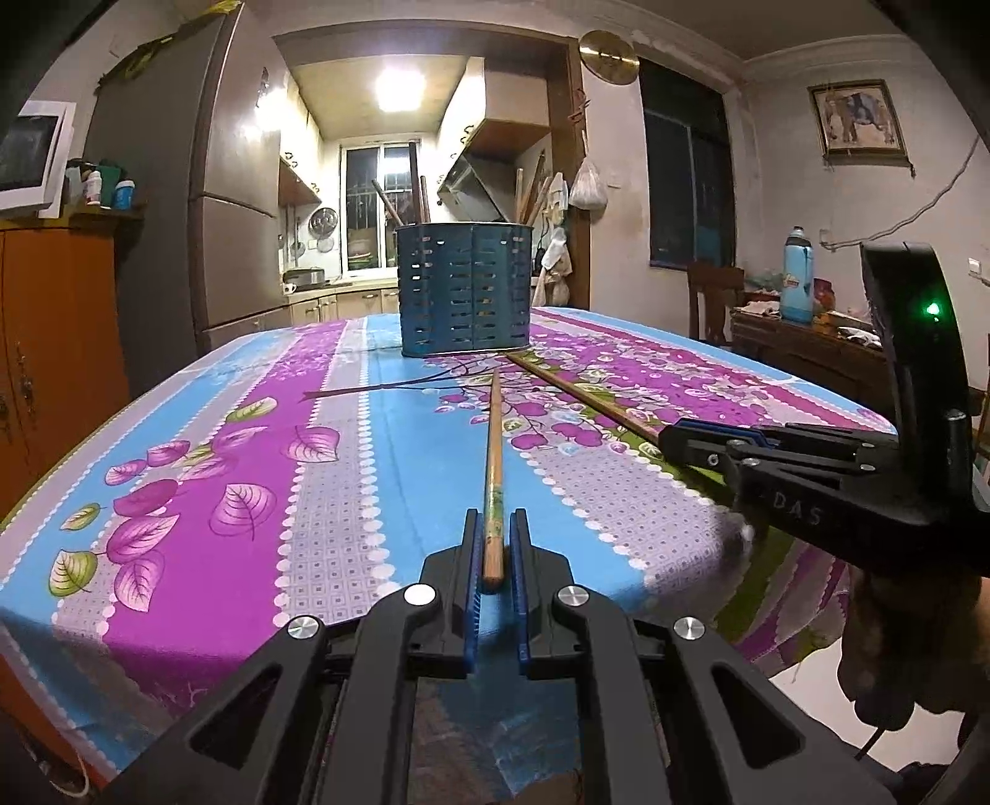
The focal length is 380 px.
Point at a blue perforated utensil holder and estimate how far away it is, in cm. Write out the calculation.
Position in the image: (462, 275)
Edge pixels: (399, 291), (530, 286)
Size in the image = sqrt((530 - 399)**2 + (291 - 286)**2) = 131 px
Physical size ~ 13.9 cm
Distance from the camera = focal length * physical size / size in the image = 380 * 13.9 / 131 = 40.3 cm
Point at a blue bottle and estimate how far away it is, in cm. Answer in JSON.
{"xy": [799, 258], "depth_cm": 91.0}
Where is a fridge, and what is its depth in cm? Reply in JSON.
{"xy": [224, 286], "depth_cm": 77.9}
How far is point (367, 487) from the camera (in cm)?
16.2
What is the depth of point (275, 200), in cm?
105.0
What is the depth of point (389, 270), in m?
3.430
